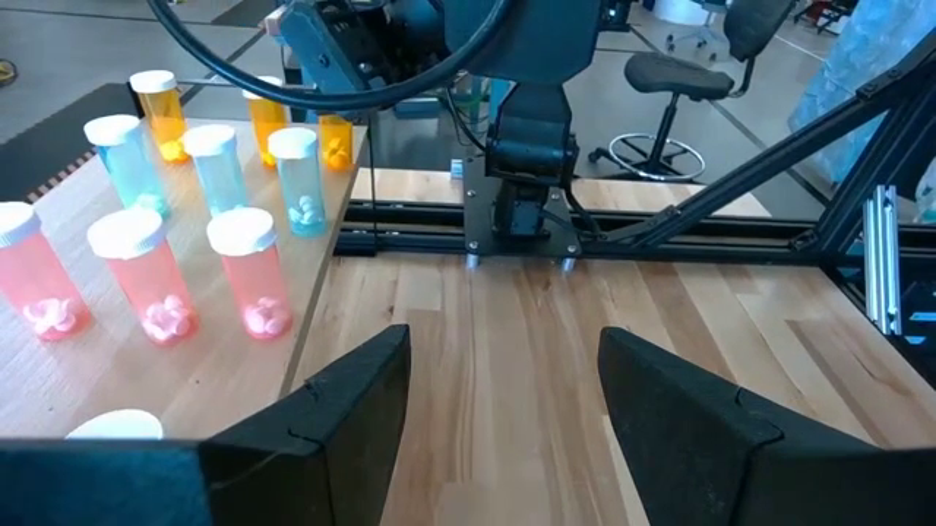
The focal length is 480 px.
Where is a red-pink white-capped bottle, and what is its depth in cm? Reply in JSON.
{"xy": [127, 241], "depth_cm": 19.4}
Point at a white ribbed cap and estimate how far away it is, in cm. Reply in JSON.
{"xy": [154, 81], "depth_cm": 33.3}
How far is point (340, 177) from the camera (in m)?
0.356
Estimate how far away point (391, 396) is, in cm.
8.7
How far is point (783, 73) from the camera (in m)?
3.819
